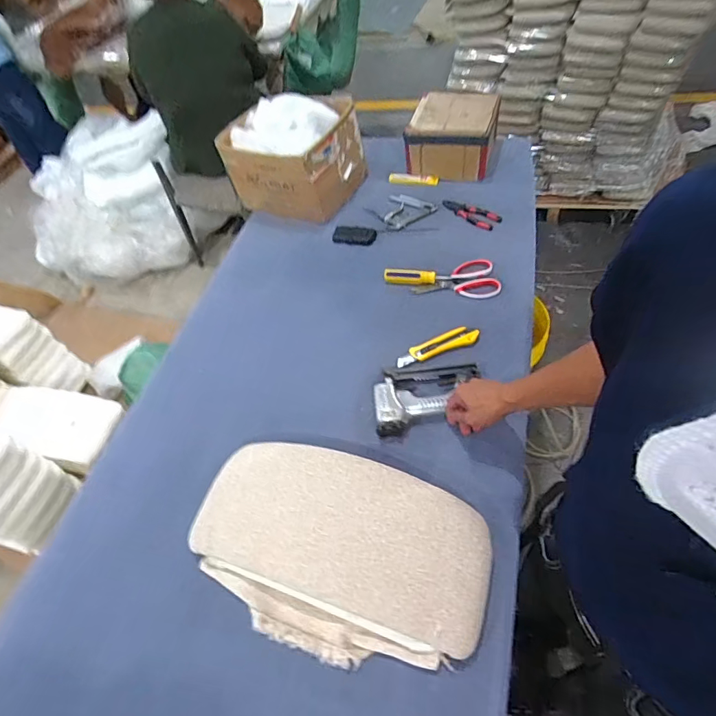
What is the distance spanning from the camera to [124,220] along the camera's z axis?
229.4cm

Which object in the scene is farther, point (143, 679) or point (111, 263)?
point (111, 263)

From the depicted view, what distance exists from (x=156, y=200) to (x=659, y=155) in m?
2.323

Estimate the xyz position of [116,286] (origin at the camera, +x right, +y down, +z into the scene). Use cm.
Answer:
(-129.9, -38.2, 236.2)

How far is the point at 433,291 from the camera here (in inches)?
37.85

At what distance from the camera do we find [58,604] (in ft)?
2.310

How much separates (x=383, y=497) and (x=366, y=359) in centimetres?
32.2

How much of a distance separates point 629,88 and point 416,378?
144.3 centimetres

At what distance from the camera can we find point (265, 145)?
1.153 meters

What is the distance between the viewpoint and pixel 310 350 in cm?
91.6

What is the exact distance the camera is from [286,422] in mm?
863

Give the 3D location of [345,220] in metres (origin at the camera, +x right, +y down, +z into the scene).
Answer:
(-0.030, -0.347, 1.113)

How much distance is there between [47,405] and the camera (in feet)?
4.593

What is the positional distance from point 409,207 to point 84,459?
1177 millimetres

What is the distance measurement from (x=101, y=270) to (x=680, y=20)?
2.562 m

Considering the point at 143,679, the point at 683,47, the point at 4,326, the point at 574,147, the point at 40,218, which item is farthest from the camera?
the point at 40,218

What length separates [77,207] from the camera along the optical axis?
2.211m

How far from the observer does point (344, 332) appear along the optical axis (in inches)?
36.51

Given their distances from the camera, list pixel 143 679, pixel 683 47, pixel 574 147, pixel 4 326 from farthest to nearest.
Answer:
pixel 574 147 → pixel 4 326 → pixel 683 47 → pixel 143 679

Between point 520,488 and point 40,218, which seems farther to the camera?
point 40,218

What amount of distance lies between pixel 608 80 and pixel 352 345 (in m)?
1.416

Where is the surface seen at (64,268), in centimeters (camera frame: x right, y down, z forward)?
(-162.5, -49.7, 243.6)

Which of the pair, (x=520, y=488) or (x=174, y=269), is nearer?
(x=520, y=488)
